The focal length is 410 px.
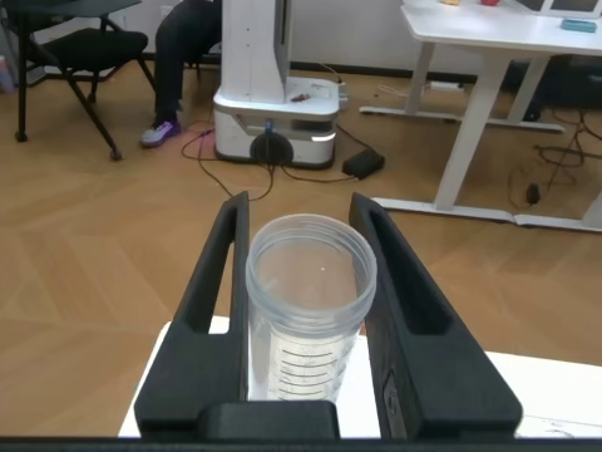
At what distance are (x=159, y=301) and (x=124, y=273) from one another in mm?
191

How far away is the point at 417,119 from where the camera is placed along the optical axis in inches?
96.78

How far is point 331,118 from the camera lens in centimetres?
181.2

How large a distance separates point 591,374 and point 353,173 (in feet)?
5.101

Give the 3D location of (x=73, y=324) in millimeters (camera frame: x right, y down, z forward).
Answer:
(-692, 300, 1174)

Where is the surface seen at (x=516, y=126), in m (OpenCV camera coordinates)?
(1.262, -0.589, 2.488)

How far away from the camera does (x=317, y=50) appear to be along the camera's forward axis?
117.60 inches

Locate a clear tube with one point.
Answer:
[311, 295]

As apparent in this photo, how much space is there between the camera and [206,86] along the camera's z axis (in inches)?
103.97

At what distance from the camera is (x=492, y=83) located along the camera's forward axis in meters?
1.401

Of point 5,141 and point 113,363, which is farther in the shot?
point 5,141

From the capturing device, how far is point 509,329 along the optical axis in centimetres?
132.0

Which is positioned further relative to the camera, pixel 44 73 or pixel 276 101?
pixel 44 73

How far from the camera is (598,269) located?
157.6cm

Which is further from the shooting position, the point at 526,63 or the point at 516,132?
the point at 526,63

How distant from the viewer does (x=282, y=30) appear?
164.3 centimetres

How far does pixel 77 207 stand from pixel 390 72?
2390mm

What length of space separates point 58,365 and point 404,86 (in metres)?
2.690
